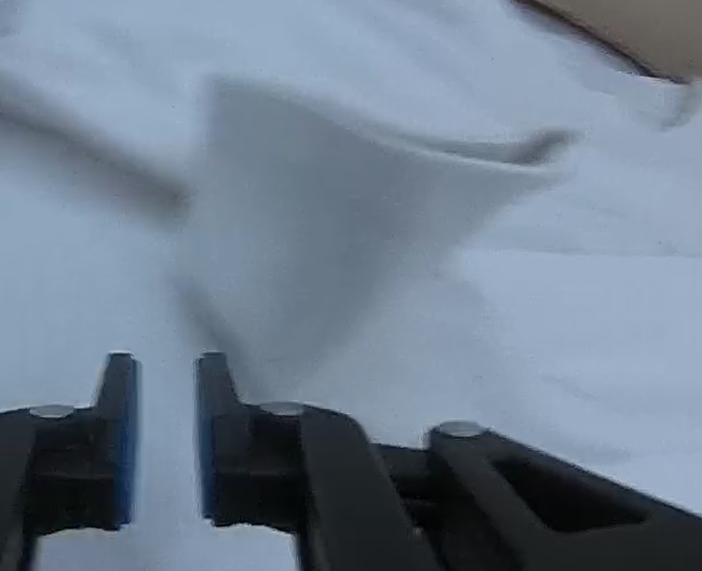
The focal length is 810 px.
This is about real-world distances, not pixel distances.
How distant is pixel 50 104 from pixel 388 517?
0.554 ft

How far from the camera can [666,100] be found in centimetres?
40.8

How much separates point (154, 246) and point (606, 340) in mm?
150

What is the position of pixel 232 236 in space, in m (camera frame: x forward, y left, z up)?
(0.190, 0.028, 0.012)

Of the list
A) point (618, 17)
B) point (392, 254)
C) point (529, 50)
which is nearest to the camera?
point (392, 254)

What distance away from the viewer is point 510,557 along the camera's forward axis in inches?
3.02

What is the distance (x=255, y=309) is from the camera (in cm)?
18.9

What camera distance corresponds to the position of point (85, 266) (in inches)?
7.56

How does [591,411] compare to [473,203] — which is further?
[591,411]

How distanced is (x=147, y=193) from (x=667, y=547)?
0.172m

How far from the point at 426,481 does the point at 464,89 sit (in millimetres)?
234

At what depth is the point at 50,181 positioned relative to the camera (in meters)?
0.204

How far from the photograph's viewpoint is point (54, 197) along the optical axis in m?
0.201

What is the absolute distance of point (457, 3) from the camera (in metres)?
0.339

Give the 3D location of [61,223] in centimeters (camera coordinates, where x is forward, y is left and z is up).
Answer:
(19.7, 7.3, 1.5)

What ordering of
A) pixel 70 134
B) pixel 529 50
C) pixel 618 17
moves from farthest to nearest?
1. pixel 618 17
2. pixel 529 50
3. pixel 70 134

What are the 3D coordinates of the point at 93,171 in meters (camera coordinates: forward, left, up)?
(0.211, 0.069, 0.031)

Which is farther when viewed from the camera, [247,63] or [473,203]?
[247,63]

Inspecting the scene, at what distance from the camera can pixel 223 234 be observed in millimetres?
191

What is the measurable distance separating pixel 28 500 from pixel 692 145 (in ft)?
1.223

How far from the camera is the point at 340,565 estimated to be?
0.073 meters

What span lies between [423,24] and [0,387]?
0.233 metres

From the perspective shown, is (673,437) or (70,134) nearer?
(70,134)
